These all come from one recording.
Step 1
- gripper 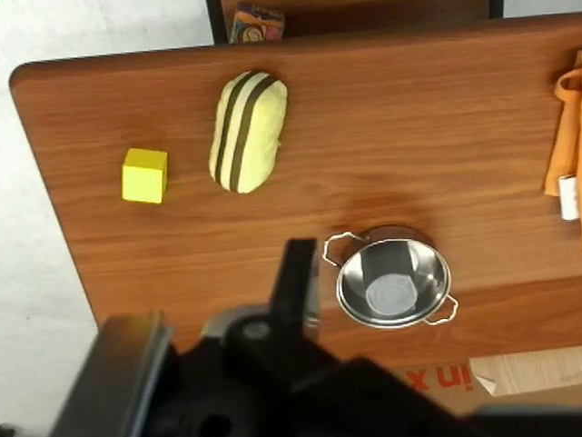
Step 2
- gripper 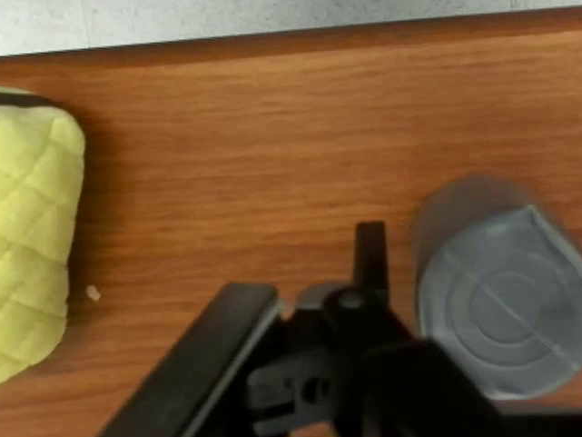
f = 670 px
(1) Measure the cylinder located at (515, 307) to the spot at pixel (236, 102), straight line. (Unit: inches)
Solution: approximately 4.4 inches
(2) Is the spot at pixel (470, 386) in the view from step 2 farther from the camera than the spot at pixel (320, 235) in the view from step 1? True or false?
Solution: false
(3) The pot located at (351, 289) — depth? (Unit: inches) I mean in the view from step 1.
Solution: approximately 23.6 inches
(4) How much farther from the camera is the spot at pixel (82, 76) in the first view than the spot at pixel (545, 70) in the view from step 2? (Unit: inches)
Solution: 12.5 inches
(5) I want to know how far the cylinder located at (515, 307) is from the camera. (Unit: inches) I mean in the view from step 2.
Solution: approximately 6.1 inches
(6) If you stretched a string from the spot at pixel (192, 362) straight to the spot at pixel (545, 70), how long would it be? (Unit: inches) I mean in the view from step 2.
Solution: approximately 5.7 inches
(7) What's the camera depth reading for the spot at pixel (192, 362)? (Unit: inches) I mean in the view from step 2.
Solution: approximately 4.2 inches
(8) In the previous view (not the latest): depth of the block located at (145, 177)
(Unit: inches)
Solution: approximately 20.7 inches
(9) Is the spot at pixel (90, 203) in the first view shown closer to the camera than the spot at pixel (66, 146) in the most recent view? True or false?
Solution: false
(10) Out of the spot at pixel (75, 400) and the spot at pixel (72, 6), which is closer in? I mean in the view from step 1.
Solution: the spot at pixel (75, 400)
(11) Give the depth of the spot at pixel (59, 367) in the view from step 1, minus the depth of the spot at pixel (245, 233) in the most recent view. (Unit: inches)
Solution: 59.2 inches
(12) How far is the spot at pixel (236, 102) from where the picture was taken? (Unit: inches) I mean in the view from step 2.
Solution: approximately 8.6 inches
